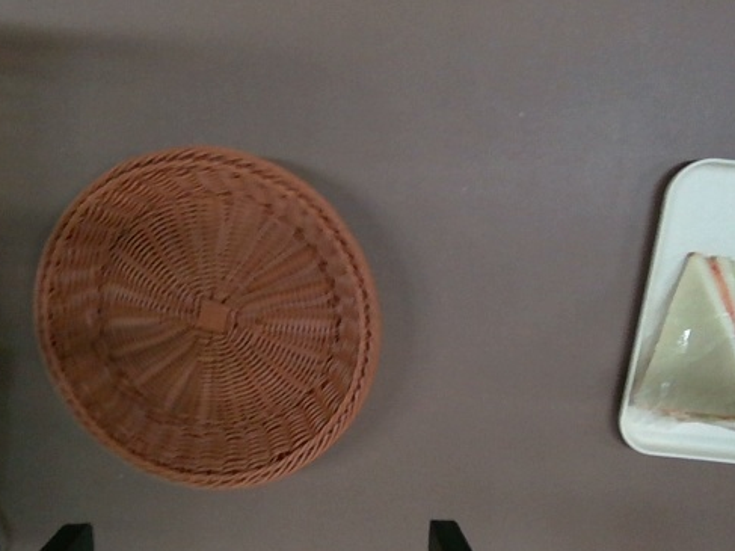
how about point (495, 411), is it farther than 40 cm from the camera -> yep
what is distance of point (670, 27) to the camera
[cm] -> 48.6 cm
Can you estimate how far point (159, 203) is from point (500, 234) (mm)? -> 297 mm
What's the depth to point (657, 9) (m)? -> 0.484 m
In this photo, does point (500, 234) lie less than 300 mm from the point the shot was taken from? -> nope
